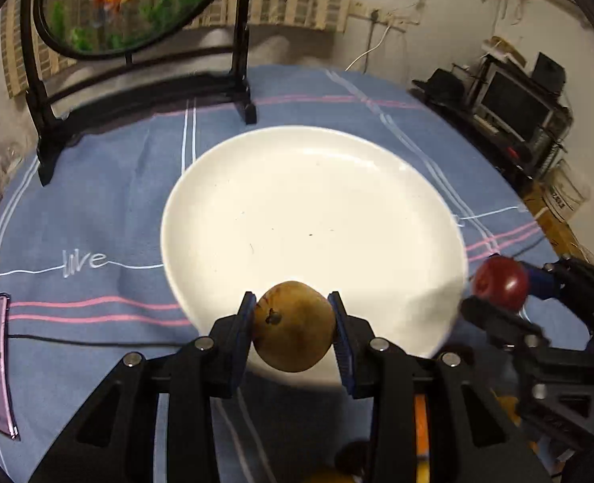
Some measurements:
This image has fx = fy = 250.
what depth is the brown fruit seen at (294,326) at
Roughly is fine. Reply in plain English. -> It's 9cm away.
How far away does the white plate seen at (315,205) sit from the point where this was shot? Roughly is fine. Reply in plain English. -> Estimated at 22cm.
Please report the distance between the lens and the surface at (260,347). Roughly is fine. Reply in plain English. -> 9cm or so.
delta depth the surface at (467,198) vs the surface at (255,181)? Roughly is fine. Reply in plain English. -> 4cm.
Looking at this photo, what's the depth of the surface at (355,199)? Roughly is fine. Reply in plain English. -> It's about 24cm away.
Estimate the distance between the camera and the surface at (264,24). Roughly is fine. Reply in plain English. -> Its depth is about 63cm.
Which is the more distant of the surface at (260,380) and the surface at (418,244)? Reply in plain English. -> Probably the surface at (418,244).
